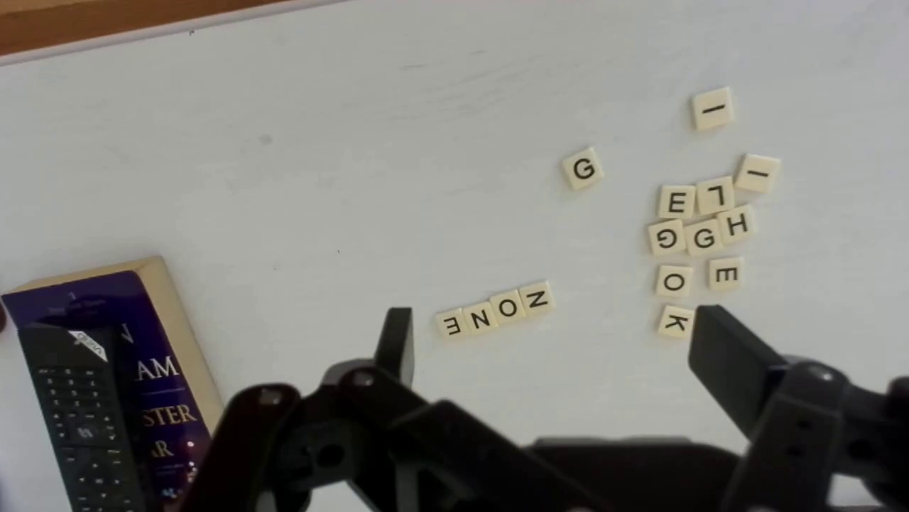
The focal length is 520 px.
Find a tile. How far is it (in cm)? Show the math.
Position in the image: (711, 104)
Endpoints: (708, 92), (717, 125)
Apparent size = √((717 - 708)² + (125 - 92)²) = 34 px
Real size ≈ 1.8 cm
Distance from the camera = focal length × real size / apparent size = 520 × 1.8 / 34 = 27.5 cm
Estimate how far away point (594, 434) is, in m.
0.355
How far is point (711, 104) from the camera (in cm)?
27.6
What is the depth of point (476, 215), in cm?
31.4
